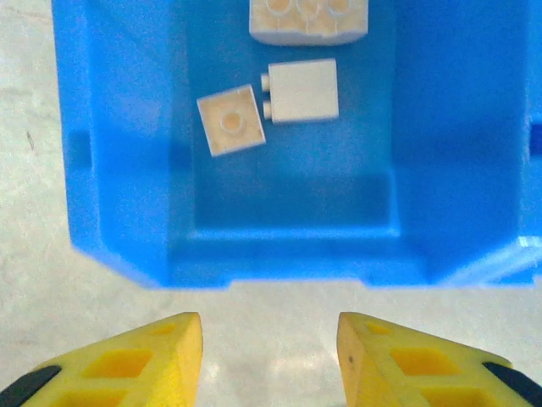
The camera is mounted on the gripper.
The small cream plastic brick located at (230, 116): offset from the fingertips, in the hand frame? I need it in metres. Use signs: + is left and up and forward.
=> (0.020, 0.035, 0.121)
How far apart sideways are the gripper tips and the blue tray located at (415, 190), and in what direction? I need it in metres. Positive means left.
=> -0.084
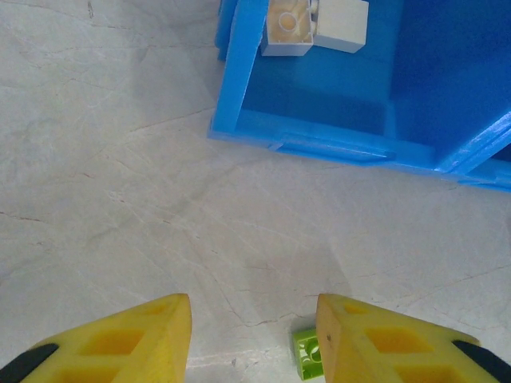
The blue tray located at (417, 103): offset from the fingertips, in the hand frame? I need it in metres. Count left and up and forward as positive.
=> (-0.124, 0.031, 0.169)
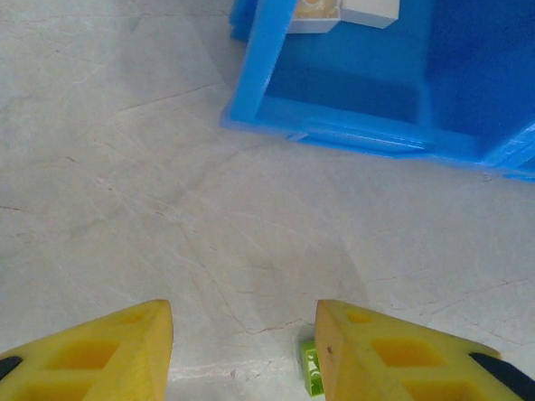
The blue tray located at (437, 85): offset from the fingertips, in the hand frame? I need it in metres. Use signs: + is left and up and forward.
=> (-0.135, 0.028, 0.179)
